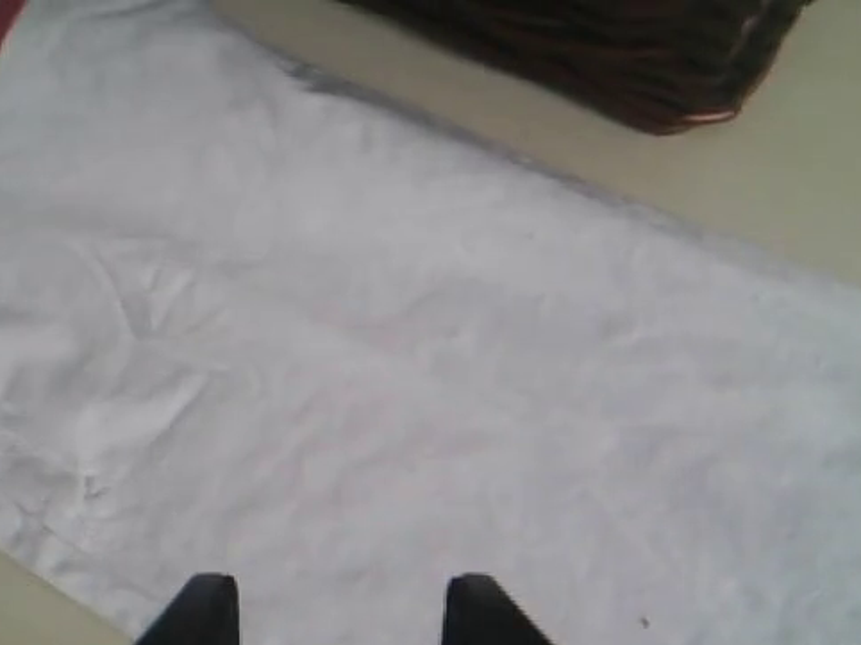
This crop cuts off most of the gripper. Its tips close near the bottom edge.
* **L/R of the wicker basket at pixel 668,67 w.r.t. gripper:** right
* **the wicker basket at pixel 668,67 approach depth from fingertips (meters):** 0.231
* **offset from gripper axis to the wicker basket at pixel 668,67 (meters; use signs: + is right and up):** [0.118, 0.071]
